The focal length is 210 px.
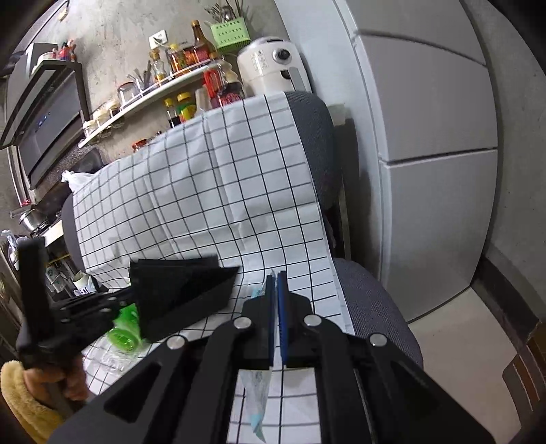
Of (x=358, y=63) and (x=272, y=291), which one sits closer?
(x=272, y=291)

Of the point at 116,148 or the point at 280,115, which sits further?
the point at 116,148

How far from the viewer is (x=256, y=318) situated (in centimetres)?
8.6

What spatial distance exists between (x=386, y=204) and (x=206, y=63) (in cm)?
76.2

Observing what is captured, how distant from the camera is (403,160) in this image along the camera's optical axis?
0.351 metres

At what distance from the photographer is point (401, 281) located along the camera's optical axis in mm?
502

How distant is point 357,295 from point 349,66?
452mm

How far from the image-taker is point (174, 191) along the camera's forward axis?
0.404 metres

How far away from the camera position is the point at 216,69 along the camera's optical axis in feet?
1.646

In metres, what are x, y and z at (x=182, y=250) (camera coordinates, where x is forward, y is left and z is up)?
(0.459, 0.210, -0.046)

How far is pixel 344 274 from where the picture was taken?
0.357 m

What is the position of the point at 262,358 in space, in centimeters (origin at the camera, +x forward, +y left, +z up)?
(6.4, 0.3, -4.5)

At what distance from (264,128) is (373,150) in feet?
0.781

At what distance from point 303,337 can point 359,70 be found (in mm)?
451

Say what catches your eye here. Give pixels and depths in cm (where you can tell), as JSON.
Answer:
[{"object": "grey sofa", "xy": [372, 307], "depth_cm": 27.1}, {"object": "thin pale-blue wrapper", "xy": [257, 393]}]

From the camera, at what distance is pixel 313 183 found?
0.394 metres

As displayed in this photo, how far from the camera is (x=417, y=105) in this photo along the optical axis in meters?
0.288

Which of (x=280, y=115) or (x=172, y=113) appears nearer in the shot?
(x=280, y=115)
